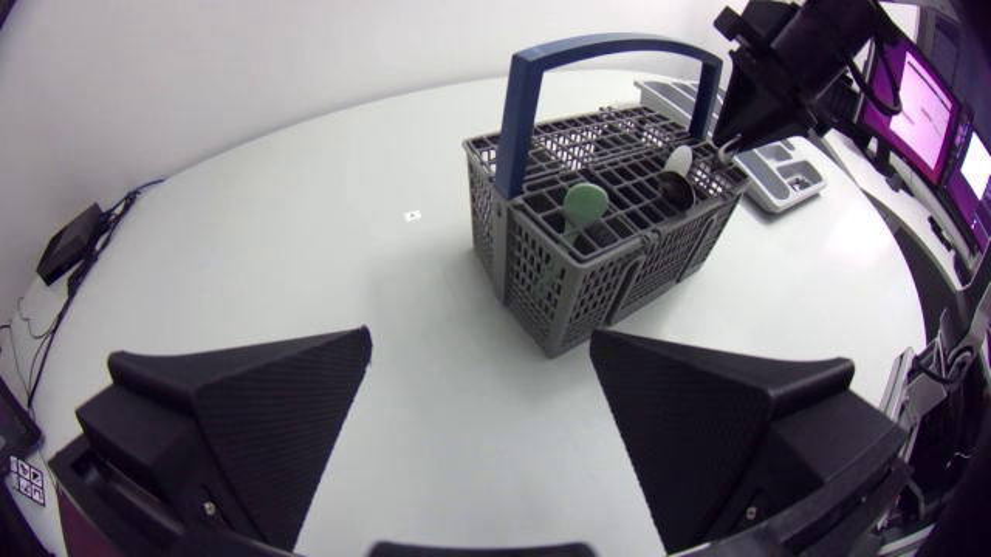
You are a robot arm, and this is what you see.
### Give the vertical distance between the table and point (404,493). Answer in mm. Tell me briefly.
It's 0 mm up.

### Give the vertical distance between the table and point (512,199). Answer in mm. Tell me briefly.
It's 120 mm up.

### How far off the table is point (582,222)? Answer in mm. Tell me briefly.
It's 124 mm up.

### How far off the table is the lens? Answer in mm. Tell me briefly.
The camera is at 256 mm.

